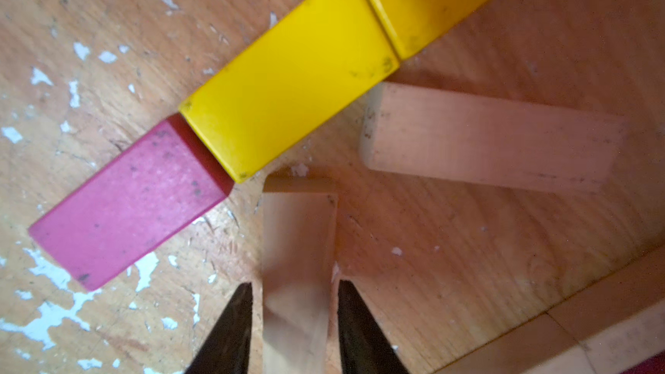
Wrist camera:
The lateral and vertical move bringing the gripper in line with the plain wood block is 0.0 centimetres left and 1.8 centimetres up.
From the viewpoint of this photo, the plain wood block is 8.5 centimetres away.
